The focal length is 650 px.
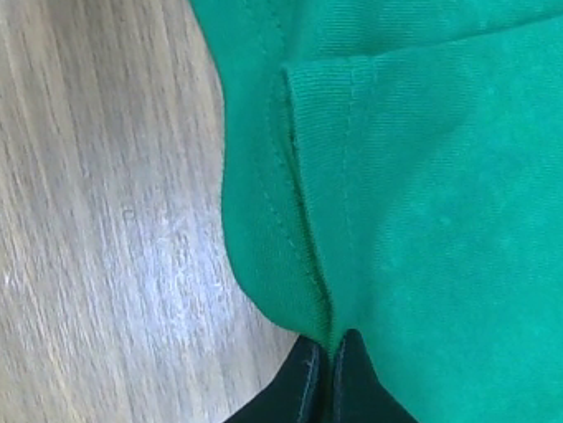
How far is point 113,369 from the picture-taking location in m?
0.187

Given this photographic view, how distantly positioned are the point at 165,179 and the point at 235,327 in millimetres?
45

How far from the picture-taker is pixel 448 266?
0.574 ft

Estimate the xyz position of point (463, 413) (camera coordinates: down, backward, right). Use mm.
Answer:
(59, -183, 53)

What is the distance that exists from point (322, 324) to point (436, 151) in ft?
0.177

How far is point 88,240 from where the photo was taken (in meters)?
0.182

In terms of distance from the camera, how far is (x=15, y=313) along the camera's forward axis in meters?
0.187

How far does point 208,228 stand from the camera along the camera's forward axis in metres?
0.180

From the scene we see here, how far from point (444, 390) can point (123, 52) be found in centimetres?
12.7

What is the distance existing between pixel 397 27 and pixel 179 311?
0.315 feet

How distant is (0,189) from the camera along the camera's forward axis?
182mm

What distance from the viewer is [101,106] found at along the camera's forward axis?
0.580 ft

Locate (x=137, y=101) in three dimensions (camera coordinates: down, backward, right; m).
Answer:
(-0.028, -0.176, -0.037)

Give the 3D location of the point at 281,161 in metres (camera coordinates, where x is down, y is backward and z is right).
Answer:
(-0.013, -0.168, 0.000)

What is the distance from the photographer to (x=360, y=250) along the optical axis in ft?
0.565

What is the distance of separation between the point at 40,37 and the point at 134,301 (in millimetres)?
72

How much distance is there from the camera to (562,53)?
161 mm
